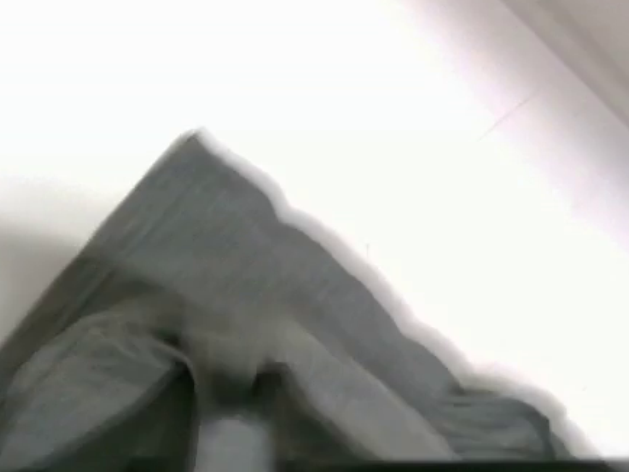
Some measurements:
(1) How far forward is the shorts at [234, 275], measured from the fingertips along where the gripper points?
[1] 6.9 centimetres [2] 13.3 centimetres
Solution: [2]
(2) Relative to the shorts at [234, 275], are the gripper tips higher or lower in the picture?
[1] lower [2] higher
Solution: [1]
